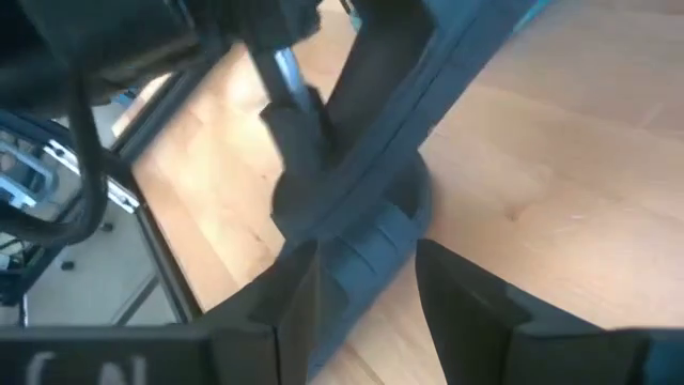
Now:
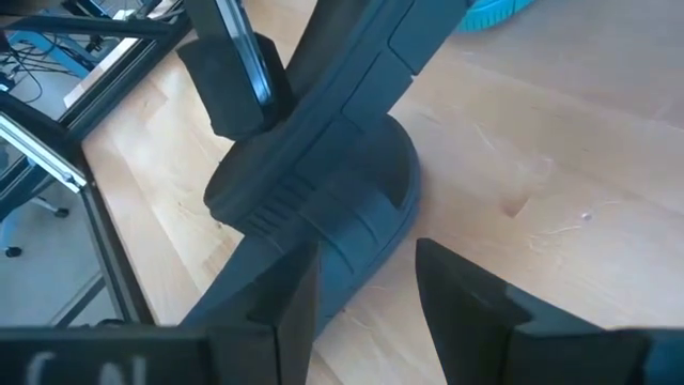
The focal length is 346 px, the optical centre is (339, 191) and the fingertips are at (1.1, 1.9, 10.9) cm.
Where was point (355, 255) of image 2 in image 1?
[378, 261]
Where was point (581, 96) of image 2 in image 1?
[578, 109]
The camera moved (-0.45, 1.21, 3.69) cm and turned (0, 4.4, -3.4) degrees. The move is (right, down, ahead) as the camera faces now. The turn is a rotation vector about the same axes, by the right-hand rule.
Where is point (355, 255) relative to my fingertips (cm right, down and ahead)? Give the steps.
In image 1: (378, 261)
Lens distortion: small
Without the rotation = (378, 261) rotated by (0, -4.4, 3.4) degrees = (347, 262)
Disparity in x = 347 - 355 = -8 px, too small to triangulate
Depth ≈ 20.7 cm
Right of the camera = (x - centre x) * depth / focal length = (355 - 339) * 20.7 / 346 = 1.0 cm
Down from the camera = (y - centre y) * depth / focal length = (255 - 191) * 20.7 / 346 = 3.8 cm
Offset = (right, down, depth) - fingertips = (1.0, 3.8, 20.7) - (1.1, 1.9, 10.9) = (-0.1, 1.9, 9.8) cm
Between the fingers? no
